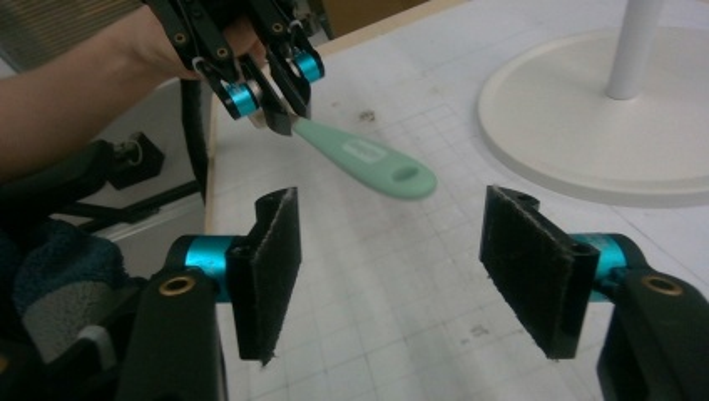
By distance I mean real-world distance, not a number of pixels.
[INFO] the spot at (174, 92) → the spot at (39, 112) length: 235cm
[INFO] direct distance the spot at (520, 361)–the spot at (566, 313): 13cm
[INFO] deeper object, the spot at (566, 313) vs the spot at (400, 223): the spot at (400, 223)
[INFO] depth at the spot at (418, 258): 24cm
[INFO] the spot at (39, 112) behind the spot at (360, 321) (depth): 8cm
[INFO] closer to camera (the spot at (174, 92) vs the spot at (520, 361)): the spot at (520, 361)
